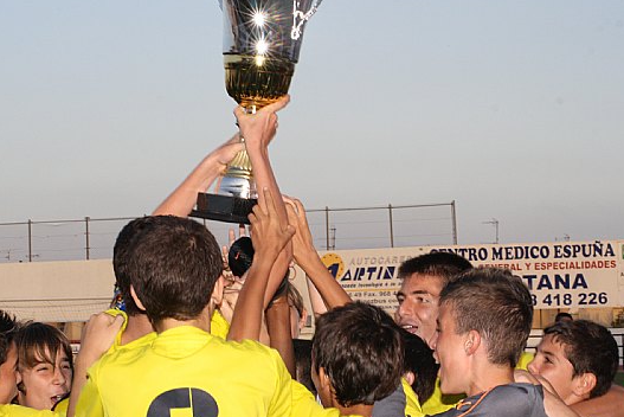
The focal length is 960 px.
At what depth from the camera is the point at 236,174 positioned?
3863mm

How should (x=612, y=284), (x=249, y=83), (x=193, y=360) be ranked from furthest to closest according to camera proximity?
(x=612, y=284) > (x=249, y=83) > (x=193, y=360)

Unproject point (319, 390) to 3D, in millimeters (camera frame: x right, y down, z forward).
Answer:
(24, 613, 3236)

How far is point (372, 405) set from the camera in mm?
3148

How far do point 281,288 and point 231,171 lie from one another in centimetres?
62

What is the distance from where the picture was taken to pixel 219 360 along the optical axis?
9.09 ft

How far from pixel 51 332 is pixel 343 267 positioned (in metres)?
22.7

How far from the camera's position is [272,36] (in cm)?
391

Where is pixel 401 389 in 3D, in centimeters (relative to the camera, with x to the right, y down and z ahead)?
(30, 60, 316)

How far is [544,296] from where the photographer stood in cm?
2586

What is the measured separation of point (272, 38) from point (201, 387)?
1680 millimetres

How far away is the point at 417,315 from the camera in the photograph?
168 inches

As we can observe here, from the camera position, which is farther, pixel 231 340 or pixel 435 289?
pixel 435 289

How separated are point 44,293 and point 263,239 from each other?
91.6ft

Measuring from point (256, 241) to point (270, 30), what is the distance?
1123mm

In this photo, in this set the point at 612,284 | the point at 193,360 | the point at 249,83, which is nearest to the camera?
the point at 193,360

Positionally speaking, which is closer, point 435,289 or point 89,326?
point 89,326

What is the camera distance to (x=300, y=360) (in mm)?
4276

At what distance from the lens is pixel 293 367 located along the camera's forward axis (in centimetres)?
347

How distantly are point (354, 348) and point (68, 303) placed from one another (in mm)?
27577

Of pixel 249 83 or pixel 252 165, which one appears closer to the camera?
pixel 252 165

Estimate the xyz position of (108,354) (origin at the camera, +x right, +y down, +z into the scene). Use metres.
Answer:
(-0.61, 0.44, 2.88)

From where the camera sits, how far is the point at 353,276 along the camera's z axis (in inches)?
1063
